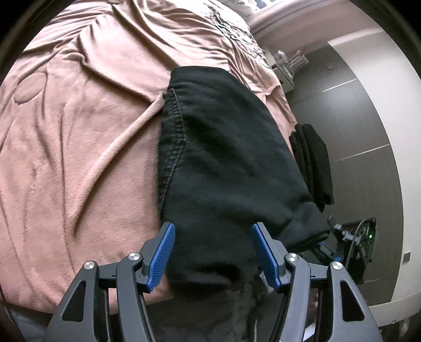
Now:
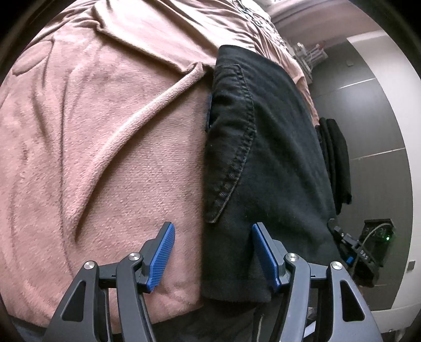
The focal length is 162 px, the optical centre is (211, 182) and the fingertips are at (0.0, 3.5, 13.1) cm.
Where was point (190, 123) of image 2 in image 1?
[157, 144]
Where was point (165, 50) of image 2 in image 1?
[138, 81]
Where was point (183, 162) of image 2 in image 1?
[152, 176]
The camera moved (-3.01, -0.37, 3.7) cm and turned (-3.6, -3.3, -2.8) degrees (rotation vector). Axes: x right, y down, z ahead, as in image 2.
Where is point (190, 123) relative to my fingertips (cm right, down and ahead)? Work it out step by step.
Match in image 1: (157, 144)
Lens distortion: too large to triangulate
Estimated depth ≈ 15.0 cm
Right of the camera ≈ -2.0 cm
Down from the camera ≈ -5.8 cm
From the fingertips = (right, down, depth) − fingertips = (-2.0, -5.8, 15.0) − (0.0, 3.5, 13.1) = (-2.0, -9.3, 1.9) cm
Between the fingers? no
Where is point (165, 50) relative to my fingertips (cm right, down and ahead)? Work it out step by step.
Match in image 1: (138, 81)
Lens distortion: too large to triangulate
Estimated depth ≈ 13.6 cm
Right of the camera ≈ -5.3 cm
Down from the camera ≈ -15.4 cm
From the fingertips = (right, down, depth) − fingertips = (-5.3, -15.4, 13.6) − (0.0, 3.5, 13.1) = (-5.3, -18.9, 0.5) cm
Between the fingers? no
